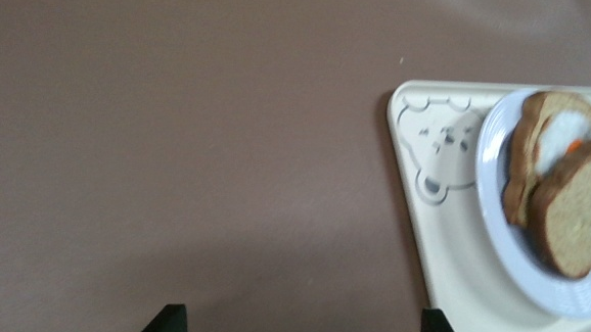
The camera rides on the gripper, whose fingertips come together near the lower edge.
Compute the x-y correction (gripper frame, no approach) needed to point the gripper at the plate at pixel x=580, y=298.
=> 24.9 cm to the right, then 7.0 cm down.
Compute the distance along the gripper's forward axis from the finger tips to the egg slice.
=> 22.4 cm.
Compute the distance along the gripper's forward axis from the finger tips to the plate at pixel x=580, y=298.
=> 20.7 cm.
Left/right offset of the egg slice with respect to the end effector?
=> 24.0 cm to the right.
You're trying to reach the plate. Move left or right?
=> Right.
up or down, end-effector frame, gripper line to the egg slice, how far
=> 9.2 cm up.
